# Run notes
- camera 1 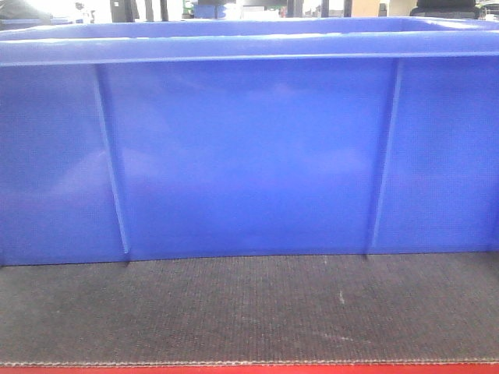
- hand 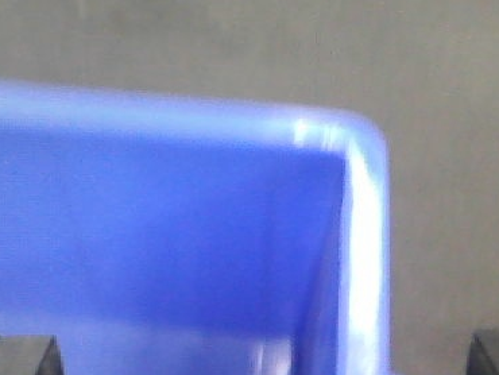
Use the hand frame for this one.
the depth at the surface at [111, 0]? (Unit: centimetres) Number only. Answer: 66.0
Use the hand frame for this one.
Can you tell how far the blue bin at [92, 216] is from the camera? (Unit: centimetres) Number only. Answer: 35.2
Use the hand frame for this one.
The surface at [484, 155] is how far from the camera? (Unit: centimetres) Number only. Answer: 53.1
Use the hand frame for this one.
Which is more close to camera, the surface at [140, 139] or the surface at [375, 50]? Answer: surface at [140, 139]
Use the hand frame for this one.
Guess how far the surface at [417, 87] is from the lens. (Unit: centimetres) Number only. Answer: 58.1
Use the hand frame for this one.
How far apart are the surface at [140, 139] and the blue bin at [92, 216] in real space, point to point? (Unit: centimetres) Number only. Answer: 6.9
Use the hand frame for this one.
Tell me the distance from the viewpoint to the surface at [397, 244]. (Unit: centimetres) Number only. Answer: 47.4
